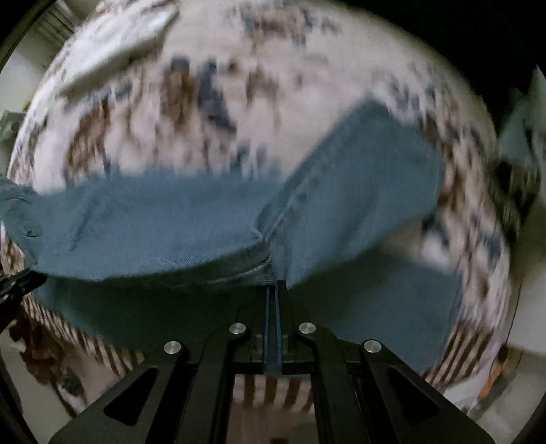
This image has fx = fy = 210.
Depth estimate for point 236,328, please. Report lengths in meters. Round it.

0.08 m

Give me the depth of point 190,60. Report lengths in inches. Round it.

7 in

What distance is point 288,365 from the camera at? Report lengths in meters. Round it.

0.06 m

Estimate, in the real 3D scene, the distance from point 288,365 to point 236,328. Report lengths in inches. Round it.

1 in

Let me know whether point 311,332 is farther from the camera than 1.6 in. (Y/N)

Y

